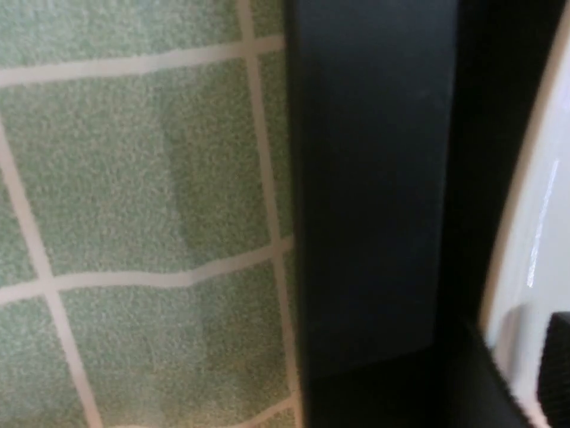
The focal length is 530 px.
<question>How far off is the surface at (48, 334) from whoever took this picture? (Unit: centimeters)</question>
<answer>Maybe 10.5 cm.</answer>
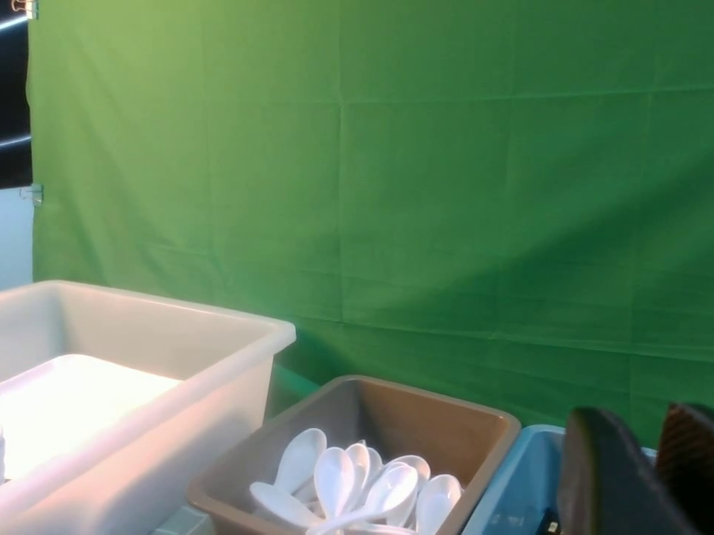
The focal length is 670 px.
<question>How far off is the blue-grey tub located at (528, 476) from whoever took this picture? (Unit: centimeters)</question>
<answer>Maybe 66.5 cm.</answer>
